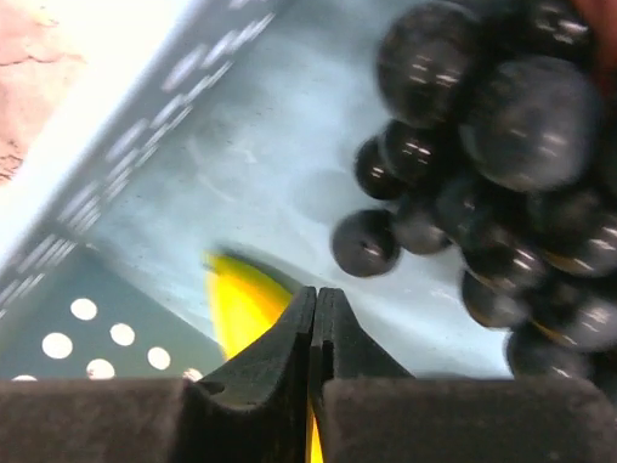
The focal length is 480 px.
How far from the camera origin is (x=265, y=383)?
7.6 cm

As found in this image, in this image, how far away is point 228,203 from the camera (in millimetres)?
154

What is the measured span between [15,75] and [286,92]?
79 millimetres

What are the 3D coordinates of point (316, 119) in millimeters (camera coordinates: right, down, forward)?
(2, -32, 137)

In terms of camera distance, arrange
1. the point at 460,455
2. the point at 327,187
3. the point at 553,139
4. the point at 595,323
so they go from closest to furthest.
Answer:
the point at 460,455 < the point at 553,139 < the point at 595,323 < the point at 327,187

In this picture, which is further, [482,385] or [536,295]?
[536,295]

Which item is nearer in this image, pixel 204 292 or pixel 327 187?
pixel 327 187

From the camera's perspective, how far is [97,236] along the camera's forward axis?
0.166 m

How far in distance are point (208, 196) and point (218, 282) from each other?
0.028 metres

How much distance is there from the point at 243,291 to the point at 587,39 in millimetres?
119

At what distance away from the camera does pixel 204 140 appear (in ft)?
0.469

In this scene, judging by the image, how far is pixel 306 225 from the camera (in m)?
0.155

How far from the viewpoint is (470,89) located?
2.75 inches

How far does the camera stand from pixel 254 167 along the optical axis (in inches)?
5.75

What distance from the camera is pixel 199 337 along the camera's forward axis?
18.4 cm

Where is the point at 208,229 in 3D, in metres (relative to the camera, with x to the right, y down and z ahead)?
(-0.033, -0.001, 0.159)

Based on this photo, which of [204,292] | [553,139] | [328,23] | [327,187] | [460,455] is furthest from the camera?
[204,292]

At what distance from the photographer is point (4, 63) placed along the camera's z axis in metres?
0.141

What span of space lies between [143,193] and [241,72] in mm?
51

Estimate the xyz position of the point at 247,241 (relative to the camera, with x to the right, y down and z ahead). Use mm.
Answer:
(-20, 3, 160)

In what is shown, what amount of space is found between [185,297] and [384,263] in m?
0.082
